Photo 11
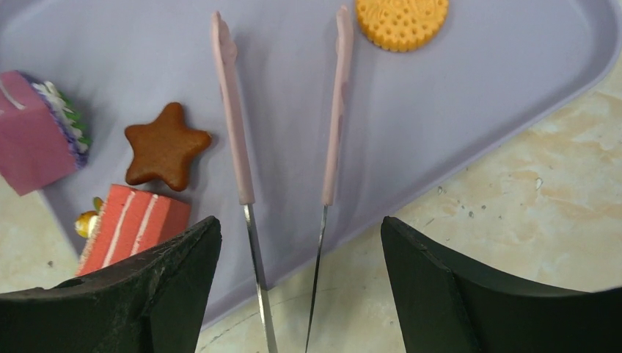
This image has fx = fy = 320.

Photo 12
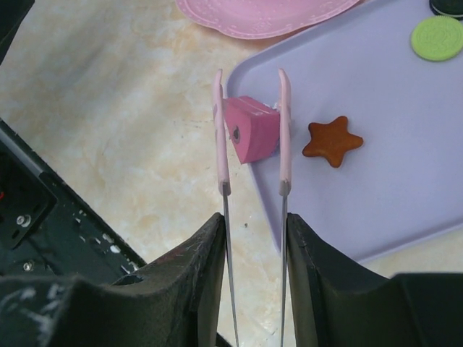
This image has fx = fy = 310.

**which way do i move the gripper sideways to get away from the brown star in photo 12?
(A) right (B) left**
(B) left

